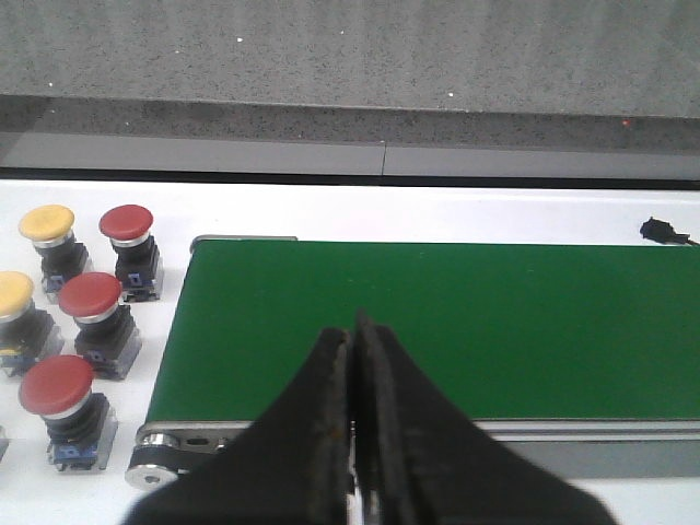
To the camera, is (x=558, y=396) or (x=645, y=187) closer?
(x=558, y=396)

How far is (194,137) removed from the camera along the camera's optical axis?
0.543 metres

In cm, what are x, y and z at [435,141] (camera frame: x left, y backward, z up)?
(-8.8, -55.6, 10.0)

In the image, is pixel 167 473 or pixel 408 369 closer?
pixel 408 369

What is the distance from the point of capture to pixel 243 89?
0.534 meters

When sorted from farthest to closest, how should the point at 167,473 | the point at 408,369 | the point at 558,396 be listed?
the point at 558,396
the point at 167,473
the point at 408,369

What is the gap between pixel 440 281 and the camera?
386mm

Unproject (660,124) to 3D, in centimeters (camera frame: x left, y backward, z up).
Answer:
(-31.1, -54.4, 11.5)

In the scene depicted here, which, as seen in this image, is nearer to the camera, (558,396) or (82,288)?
(558,396)

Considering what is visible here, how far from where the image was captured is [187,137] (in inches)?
21.43

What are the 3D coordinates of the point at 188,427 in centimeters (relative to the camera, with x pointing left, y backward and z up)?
(8.8, -29.4, -10.3)

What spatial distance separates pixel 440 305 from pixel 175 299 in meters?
0.227

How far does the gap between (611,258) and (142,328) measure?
371mm

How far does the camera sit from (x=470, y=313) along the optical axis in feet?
1.199

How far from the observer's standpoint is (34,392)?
30.1cm

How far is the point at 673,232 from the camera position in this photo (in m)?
0.533

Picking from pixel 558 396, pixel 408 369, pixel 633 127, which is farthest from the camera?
pixel 633 127

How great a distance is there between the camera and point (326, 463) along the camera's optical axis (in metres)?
0.067

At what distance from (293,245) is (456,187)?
0.842 ft

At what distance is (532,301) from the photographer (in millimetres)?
377

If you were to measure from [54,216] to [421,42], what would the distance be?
0.452 m

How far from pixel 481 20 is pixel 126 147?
0.482 m

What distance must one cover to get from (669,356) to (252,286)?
27.8 cm
